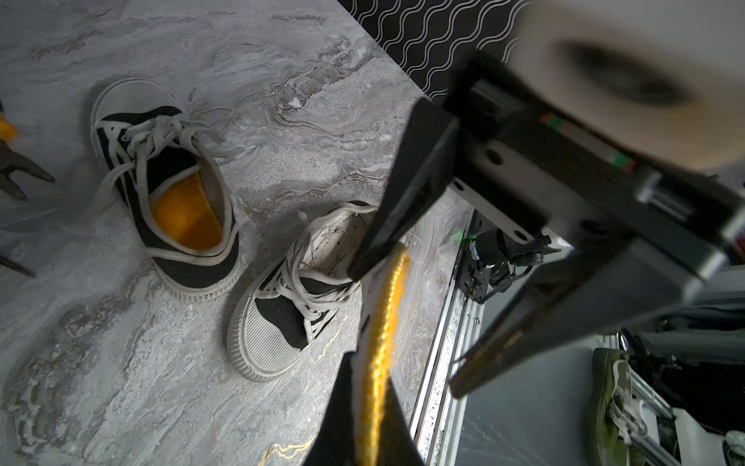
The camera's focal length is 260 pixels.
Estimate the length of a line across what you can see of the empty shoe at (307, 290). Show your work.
True size ≈ 9.0 cm
Edge pixels: (274, 263), (336, 314)
Size in pixels = √((336 - 274)² + (314 - 263)²) = 80 px
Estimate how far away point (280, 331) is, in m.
0.283
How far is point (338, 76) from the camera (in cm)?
49.4
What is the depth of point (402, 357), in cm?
38.7
